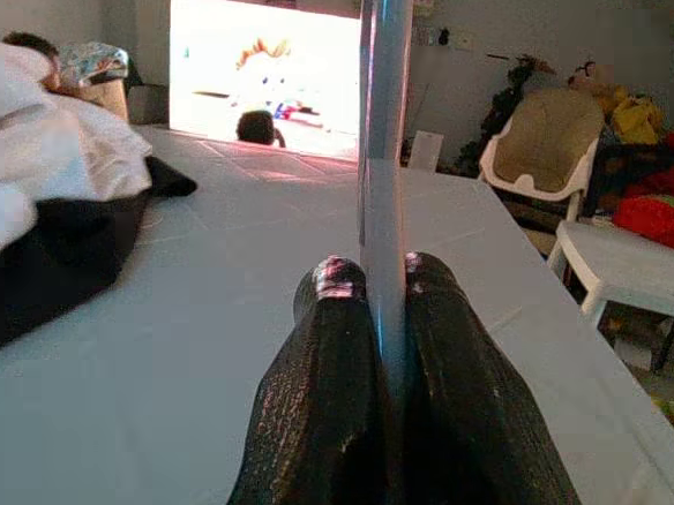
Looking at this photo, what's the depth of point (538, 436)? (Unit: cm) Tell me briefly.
Close to 6.1 cm.

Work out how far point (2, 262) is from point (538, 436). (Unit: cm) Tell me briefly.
Straight line: 27.9 cm.

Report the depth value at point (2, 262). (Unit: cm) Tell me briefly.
Looks like 24.9 cm.

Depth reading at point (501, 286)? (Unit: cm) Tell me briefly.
Somewhere near 40.0 cm.

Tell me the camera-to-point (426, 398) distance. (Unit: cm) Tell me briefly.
About 6.2 cm from the camera.

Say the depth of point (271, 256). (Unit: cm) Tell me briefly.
Around 38.1 cm.

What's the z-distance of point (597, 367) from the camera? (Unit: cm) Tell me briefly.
Its depth is about 30.6 cm.

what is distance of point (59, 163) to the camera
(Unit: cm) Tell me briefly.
30.9 cm.

